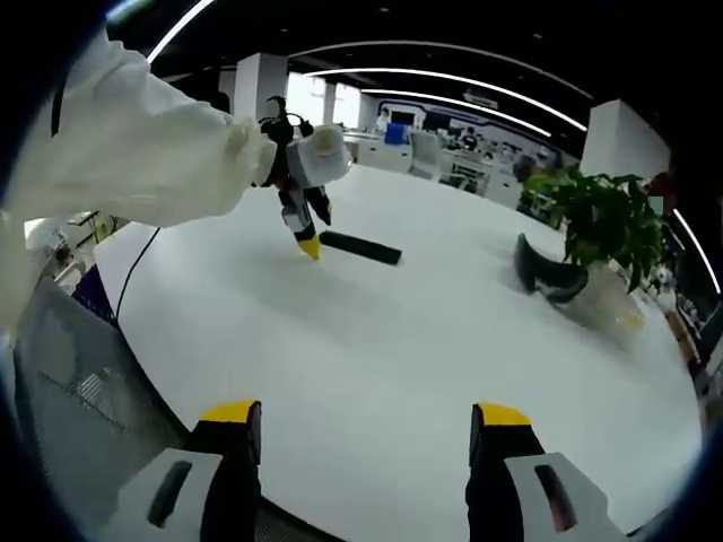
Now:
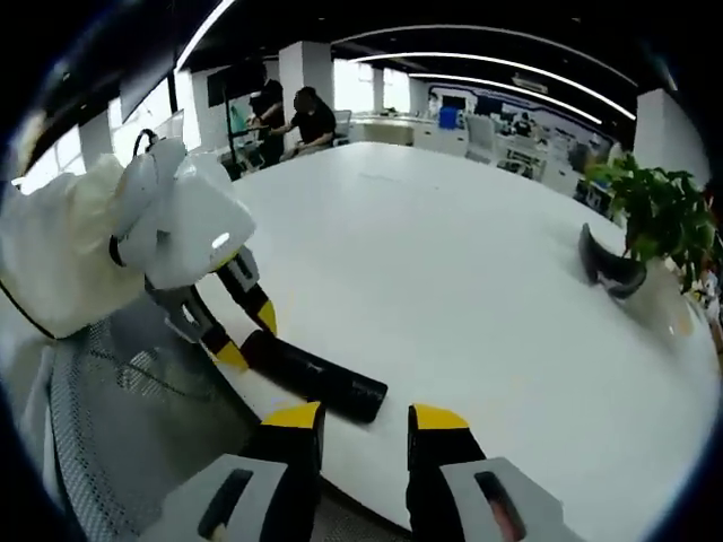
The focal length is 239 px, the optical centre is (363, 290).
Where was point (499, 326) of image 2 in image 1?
[430, 341]
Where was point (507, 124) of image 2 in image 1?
[454, 139]
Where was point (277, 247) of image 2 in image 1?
[213, 269]
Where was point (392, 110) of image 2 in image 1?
[341, 125]
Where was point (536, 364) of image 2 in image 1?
[470, 375]
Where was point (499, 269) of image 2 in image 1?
[432, 284]
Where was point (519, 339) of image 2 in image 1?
[451, 352]
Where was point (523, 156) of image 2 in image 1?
[468, 170]
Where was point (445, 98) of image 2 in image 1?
[394, 114]
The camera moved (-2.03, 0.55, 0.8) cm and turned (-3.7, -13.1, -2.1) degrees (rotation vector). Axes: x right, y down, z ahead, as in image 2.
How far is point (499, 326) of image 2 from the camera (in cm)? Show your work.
In image 1: (430, 341)
Lens distortion: too large to triangulate
Depth by eye ≈ 24.6 cm
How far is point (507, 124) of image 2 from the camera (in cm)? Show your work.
In image 1: (454, 139)
Lens distortion: too large to triangulate
Depth by eye ≈ 332.8 cm
